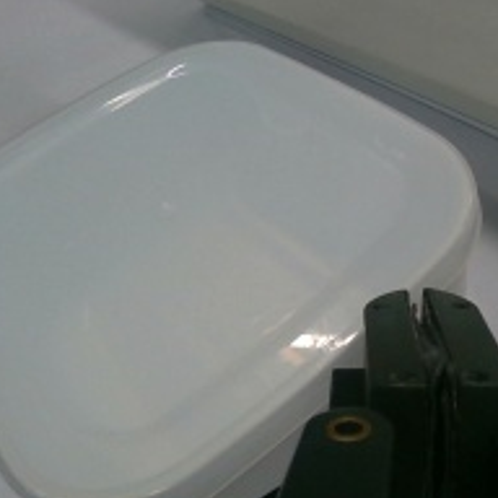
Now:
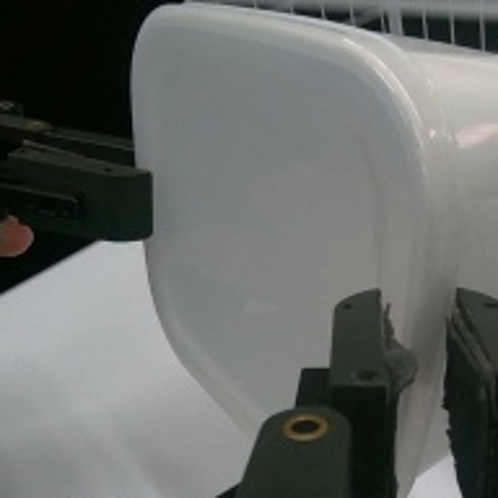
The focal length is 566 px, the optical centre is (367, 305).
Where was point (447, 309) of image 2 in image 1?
moved
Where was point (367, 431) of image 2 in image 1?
on the gripper
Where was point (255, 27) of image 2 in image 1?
out of view
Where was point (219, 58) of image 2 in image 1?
out of view
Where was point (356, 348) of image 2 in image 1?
on the gripper
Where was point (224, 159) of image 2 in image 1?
out of view
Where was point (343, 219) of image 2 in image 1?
out of view
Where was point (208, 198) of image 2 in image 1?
out of view
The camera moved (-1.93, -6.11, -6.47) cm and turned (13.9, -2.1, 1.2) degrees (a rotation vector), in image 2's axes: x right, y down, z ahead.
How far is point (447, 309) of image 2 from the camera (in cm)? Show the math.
In image 1: it moved, so can't triangulate
Estimated depth ≈ 10.7 cm
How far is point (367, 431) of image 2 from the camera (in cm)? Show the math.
In image 1: it moves with the camera, so can't triangulate
Estimated depth ≈ 7.5 cm
